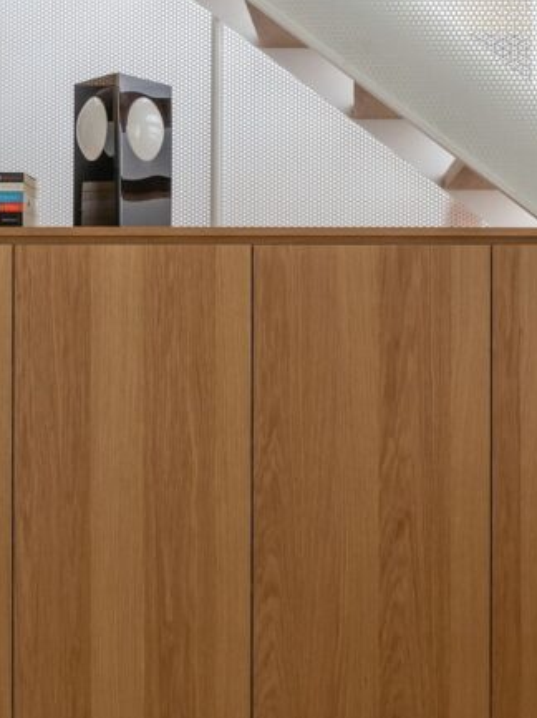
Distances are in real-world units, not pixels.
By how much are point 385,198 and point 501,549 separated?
89 cm

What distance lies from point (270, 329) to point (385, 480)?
44 centimetres

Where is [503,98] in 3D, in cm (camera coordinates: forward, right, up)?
(373, 56, 62)

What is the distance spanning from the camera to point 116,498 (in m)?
3.65

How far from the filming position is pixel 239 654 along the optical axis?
363cm

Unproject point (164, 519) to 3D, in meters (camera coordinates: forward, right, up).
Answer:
(3.64, -0.24, -0.37)

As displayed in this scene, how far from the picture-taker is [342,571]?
3615mm

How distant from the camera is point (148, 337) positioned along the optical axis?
12.0 feet

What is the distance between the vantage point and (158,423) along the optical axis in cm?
364

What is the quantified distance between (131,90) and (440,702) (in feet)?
5.22

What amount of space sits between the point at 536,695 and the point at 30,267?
152 cm

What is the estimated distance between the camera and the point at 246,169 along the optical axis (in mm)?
3808

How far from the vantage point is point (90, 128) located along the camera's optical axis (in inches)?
148

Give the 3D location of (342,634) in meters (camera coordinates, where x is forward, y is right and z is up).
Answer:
(3.61, 0.17, -0.63)

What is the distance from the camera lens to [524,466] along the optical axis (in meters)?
3.58

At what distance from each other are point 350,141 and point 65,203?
0.71m

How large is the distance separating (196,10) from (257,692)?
1629 millimetres

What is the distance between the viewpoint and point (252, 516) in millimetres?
3632
